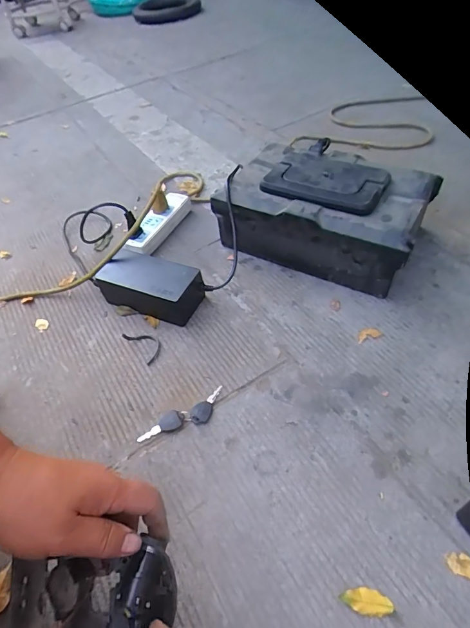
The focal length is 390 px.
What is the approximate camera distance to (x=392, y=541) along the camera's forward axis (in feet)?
1.29

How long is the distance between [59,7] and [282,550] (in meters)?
2.59

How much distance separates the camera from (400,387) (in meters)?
0.51

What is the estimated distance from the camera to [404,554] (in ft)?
1.27

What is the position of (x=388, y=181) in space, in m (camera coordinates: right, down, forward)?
(0.248, -0.214, 0.622)

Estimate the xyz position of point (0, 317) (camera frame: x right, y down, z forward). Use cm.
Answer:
(-39.4, 0.6, 64.9)

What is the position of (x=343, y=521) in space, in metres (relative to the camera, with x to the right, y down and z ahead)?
(0.114, 0.218, 0.405)

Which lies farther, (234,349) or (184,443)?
(234,349)

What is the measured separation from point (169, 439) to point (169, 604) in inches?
8.11

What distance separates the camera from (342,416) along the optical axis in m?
0.49

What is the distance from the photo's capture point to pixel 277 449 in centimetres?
46.3

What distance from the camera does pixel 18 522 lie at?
23.7cm

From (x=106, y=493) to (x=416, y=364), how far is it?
43.6 cm

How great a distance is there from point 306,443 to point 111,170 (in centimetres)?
83.0

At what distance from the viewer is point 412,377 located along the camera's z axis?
52.0cm

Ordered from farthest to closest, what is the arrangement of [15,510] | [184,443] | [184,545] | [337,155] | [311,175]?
1. [337,155]
2. [311,175]
3. [184,443]
4. [184,545]
5. [15,510]

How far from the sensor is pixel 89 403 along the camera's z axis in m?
0.52

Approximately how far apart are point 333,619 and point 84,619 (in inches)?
8.67

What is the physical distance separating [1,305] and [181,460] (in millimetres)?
437

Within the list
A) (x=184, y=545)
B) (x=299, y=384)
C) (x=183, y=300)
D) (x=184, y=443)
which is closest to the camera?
(x=184, y=545)

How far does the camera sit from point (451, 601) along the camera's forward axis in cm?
35.7

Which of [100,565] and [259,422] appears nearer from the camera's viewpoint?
[100,565]

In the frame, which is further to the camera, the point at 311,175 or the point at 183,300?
the point at 311,175
